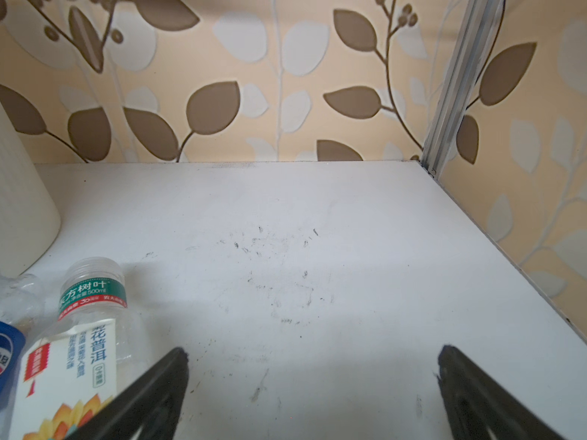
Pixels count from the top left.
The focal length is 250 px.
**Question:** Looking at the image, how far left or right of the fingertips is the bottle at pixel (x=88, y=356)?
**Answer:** 5 inches left.

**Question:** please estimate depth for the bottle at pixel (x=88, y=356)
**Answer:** ~5 inches.

